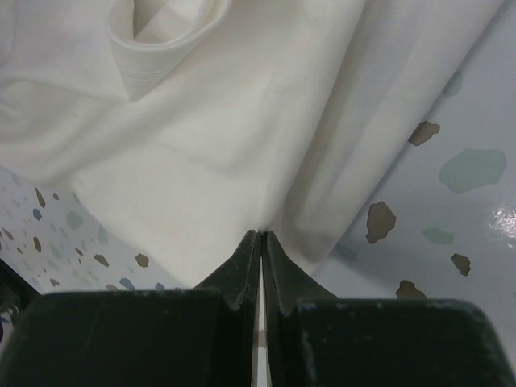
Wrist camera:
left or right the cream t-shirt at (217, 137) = Left.
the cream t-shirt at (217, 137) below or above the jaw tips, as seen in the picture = Above.
